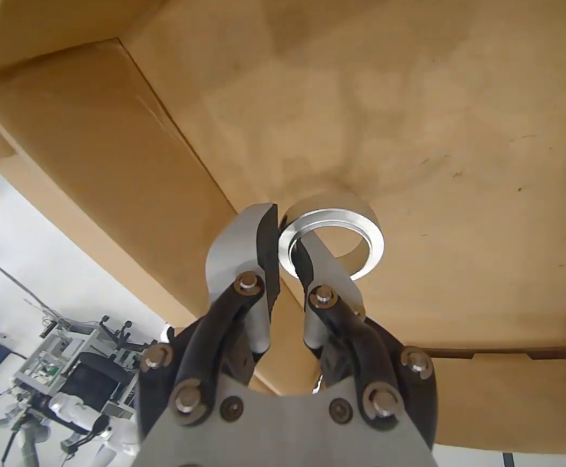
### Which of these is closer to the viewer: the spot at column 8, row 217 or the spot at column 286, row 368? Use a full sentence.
Weighing the spot at column 8, row 217 against the spot at column 286, row 368 for camera distance, the nearer is the spot at column 286, row 368.

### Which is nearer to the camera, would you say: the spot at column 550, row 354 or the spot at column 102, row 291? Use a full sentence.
Checking the spot at column 550, row 354 against the spot at column 102, row 291, the one with less depth is the spot at column 550, row 354.

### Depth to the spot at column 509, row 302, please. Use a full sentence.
The spot at column 509, row 302 appears at a camera distance of 0.16 metres.

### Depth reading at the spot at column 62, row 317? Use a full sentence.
Measured from the camera, the spot at column 62, row 317 is 3.24 metres away.

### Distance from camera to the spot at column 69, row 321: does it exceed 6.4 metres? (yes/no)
No

